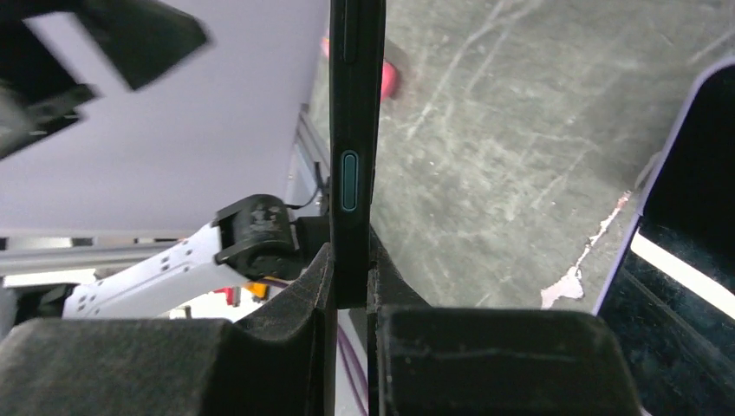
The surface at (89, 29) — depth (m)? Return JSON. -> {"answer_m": 0.201}
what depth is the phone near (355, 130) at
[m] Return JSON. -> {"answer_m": 0.100}
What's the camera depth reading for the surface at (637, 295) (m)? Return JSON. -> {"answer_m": 0.169}
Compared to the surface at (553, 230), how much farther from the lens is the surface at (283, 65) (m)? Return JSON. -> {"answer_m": 0.380}
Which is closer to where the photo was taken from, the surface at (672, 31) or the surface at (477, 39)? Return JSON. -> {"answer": "surface at (672, 31)"}
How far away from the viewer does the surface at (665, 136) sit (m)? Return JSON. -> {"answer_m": 0.168}
